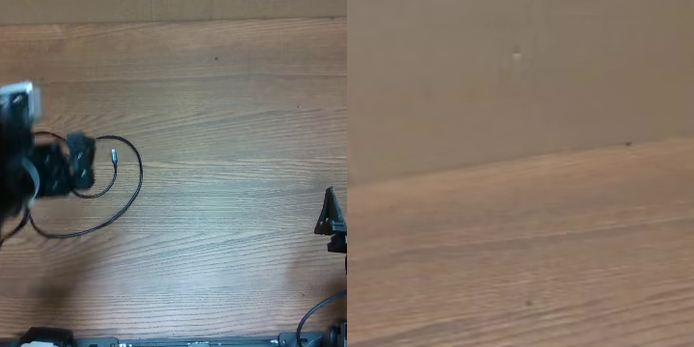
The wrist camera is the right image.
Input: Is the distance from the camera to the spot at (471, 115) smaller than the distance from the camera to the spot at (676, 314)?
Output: No.
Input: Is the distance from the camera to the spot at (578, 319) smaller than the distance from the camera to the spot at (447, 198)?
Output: Yes.
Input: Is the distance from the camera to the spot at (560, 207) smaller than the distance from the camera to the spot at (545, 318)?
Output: No.
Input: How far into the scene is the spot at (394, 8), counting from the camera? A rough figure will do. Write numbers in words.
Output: Five hundred eighty-two millimetres.
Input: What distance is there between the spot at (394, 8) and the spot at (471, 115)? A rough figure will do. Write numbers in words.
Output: One hundred twenty-eight millimetres.
